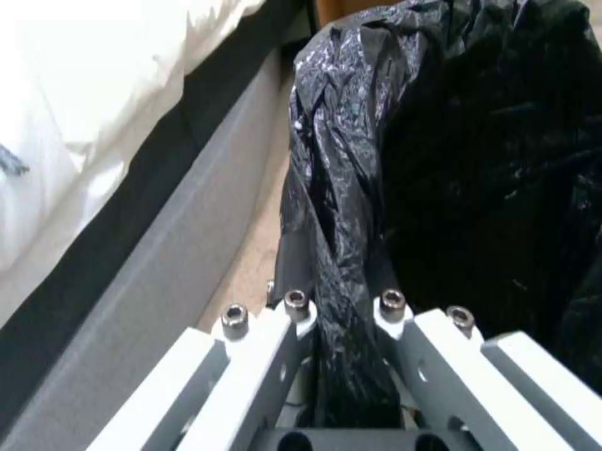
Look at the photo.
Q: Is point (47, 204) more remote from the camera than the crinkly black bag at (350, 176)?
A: Yes
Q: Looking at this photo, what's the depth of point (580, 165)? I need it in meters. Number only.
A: 0.164
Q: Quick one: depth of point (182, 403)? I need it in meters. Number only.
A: 0.072
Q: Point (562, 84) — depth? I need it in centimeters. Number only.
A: 15.0
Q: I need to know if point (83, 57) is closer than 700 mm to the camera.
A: Yes
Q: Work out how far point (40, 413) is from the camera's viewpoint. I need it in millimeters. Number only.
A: 349
